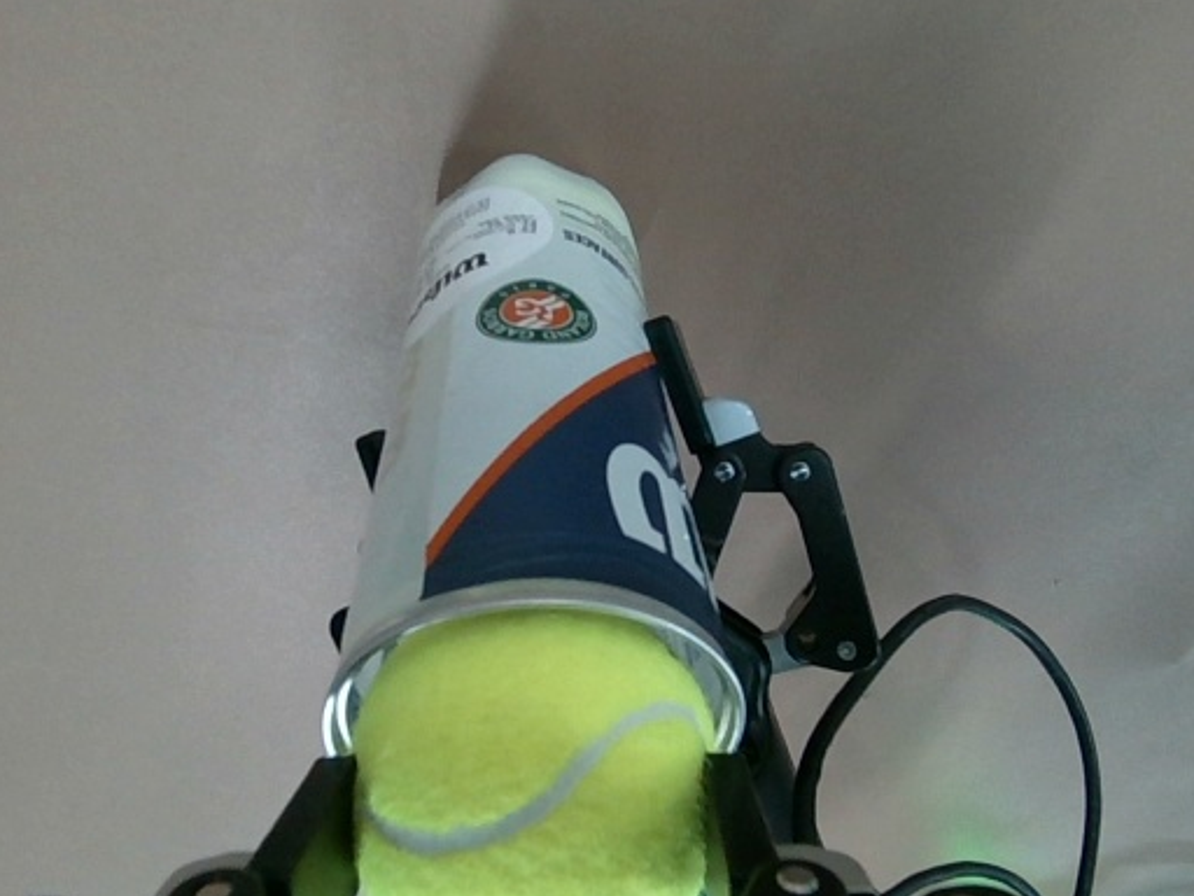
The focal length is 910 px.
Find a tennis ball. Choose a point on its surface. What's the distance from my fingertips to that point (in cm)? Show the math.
Where the fingertips would meet: at (529, 792), depth ≈ 16.4 cm
Tennis ball: at (528, 740), depth ≈ 13.5 cm
Ahead = object depth − fingertip depth = 13.5 − 16.4 = -2.9 cm
Right of the fingertips ≈ 0.2 cm
Down from the fingertips ≈ -1.8 cm
Straight-line distance = √(ahead² + right² + down²) = √((-2.9)² + 0.2² + (-1.8)²) = 3.4 cm
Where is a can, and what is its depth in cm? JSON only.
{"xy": [528, 481], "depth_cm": 16.8}
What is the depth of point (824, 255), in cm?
34.1
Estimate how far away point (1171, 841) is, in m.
0.645
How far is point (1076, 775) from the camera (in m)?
0.584
